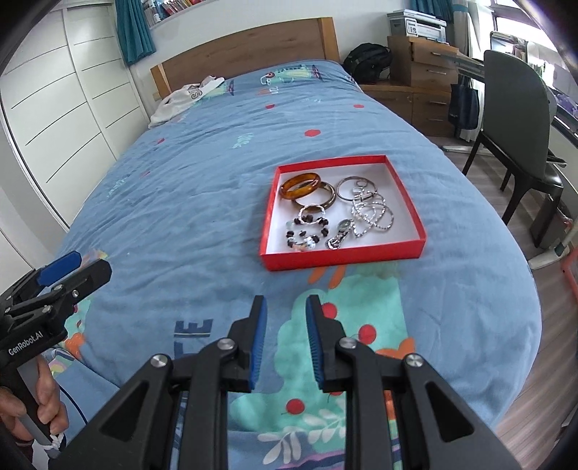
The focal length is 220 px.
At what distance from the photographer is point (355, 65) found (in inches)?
45.57

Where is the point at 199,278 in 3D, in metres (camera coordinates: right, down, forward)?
(-0.124, 0.051, 0.304)

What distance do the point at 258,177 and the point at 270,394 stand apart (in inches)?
14.97

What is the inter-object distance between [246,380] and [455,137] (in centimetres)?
215.5

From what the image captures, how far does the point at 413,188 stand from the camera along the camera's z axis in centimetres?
33.0

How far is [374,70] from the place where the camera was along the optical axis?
1.135 metres

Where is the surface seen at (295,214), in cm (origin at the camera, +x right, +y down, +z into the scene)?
(1.5, -4.6, 34.8)

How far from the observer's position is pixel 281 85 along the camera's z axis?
1.061 m

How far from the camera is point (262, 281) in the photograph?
28.4 cm

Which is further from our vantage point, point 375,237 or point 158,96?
point 158,96

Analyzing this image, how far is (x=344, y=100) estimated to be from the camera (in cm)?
73.3

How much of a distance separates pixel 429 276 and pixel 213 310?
0.277m

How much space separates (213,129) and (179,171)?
0.916 ft

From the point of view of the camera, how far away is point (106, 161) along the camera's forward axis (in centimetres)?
116.0

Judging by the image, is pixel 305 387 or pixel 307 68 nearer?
pixel 305 387

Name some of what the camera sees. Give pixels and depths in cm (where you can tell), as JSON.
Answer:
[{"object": "beaded bracelets", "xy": [307, 231]}, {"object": "darker bangle", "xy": [323, 197]}, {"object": "red box", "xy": [343, 253], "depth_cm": 25.0}, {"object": "amber bangle", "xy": [300, 185]}, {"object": "blue bedspread", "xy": [202, 188], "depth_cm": 45.6}]

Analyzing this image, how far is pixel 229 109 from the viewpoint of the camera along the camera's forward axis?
2.971 feet

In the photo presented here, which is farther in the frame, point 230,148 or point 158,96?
point 158,96
